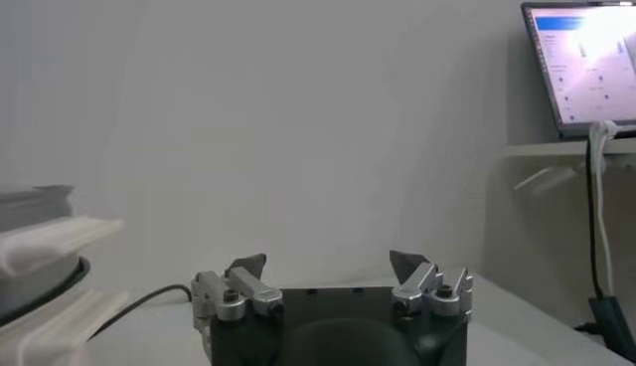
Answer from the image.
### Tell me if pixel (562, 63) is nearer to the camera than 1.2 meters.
yes

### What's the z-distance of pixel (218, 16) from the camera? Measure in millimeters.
534 millimeters

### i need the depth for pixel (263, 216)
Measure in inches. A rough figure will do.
22 inches

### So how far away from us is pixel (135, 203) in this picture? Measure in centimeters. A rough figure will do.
54 centimeters

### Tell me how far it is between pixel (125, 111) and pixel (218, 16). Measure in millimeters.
217 millimeters

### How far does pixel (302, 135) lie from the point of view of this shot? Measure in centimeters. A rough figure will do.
57 centimeters

